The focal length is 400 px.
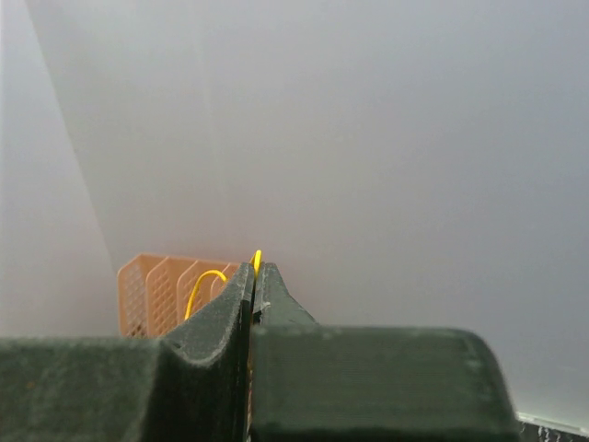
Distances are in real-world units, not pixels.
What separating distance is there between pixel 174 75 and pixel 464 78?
51.2cm

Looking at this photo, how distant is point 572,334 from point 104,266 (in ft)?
3.387

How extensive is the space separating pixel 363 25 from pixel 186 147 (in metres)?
0.418

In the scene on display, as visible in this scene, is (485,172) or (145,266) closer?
(485,172)

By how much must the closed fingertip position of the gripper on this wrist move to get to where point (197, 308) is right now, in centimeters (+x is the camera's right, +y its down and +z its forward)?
(-20.2, 17.6, 72.5)

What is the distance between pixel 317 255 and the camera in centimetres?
80.9

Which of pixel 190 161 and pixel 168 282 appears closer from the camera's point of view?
pixel 190 161

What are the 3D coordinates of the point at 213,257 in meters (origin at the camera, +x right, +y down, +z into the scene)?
(-0.190, 0.084, 0.916)

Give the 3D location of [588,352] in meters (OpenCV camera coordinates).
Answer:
(0.495, 0.222, 0.687)

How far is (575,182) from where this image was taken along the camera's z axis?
0.592m

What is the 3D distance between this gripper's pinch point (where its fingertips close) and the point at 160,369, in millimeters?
114

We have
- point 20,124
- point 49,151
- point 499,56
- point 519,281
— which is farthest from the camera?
point 49,151

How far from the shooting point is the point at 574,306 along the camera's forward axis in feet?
2.181

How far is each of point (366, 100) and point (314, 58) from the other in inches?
4.34

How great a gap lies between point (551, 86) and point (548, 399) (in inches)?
22.03

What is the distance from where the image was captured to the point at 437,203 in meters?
0.679

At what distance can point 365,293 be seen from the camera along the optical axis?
80.2cm

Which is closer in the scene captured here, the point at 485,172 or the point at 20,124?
the point at 485,172

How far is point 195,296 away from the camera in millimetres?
866

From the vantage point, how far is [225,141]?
2.556 feet

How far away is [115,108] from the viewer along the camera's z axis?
0.843 m

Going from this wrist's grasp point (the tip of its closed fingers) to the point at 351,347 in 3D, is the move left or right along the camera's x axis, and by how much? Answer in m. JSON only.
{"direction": "right", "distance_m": 0.019}

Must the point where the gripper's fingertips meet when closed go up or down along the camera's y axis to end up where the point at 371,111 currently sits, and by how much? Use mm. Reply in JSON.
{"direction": "up", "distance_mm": 196}

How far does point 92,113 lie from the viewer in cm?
87.2

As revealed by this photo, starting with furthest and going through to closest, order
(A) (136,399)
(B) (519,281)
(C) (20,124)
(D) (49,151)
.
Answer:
(D) (49,151) > (C) (20,124) > (B) (519,281) > (A) (136,399)

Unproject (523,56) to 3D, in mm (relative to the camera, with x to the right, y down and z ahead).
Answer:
(310, -223, 553)

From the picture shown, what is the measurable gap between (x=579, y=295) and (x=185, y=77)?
77.9cm
